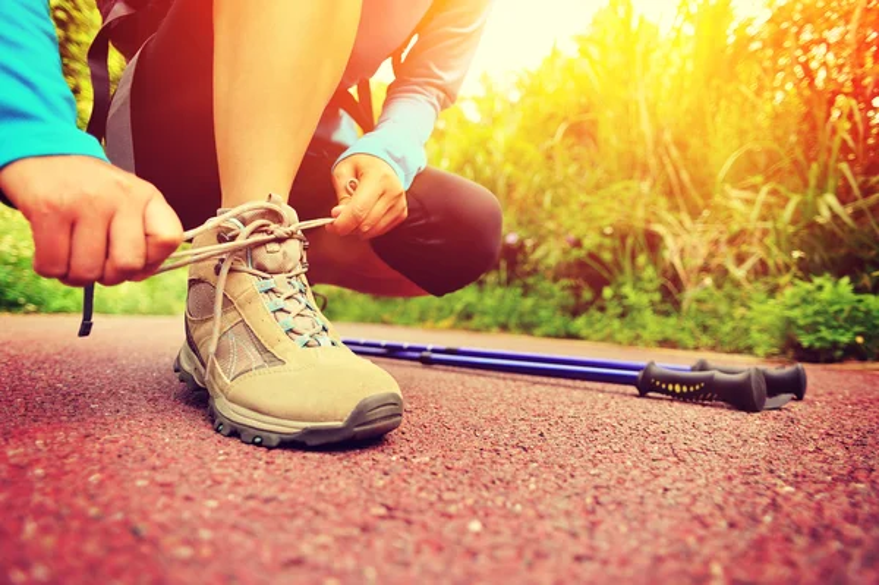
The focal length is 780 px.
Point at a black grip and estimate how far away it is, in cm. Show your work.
Position in the image: (706, 386)
Opposite edges: (638, 379), (765, 392)
Apparent size = sqrt((765 - 638)**2 + (392 - 379)**2) = 128 px
True size ~ 12.5 cm
Distance = focal length * true size / apparent size = 780 * 12.5 / 128 = 76.2 cm
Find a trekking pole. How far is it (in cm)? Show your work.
Position in the image: (774, 374)
Opposite edges: (343, 339), (805, 379)
Apparent size = sqrt((805 - 343)**2 + (379 - 339)**2) = 464 px
True size ~ 46.4 cm
Distance = focal length * true size / apparent size = 780 * 46.4 / 464 = 78.0 cm
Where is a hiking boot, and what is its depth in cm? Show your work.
Position in the image: (274, 339)
Opposite edges: (207, 225), (333, 442)
Apparent size = sqrt((333 - 207)**2 + (442 - 225)**2) = 251 px
True size ~ 19.1 cm
Distance = focal length * true size / apparent size = 780 * 19.1 / 251 = 59.4 cm
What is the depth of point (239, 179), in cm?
61.3
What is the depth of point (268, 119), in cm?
61.2
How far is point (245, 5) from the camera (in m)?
0.615
